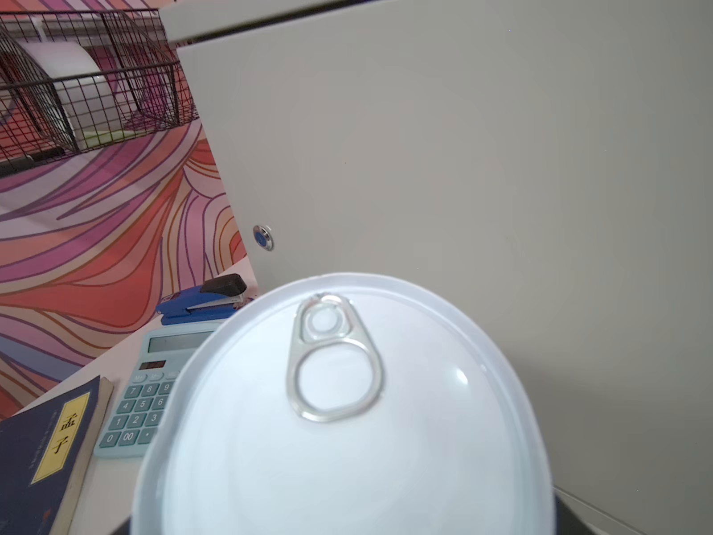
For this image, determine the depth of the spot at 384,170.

Around 18.7 centimeters.

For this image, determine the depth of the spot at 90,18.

Around 38.2 centimeters.

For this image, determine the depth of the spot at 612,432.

Around 19.0 centimeters.

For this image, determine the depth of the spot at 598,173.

Around 12.9 centimeters.

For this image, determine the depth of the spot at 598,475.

Around 21.4 centimeters.

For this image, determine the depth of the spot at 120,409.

Around 34.7 centimeters.

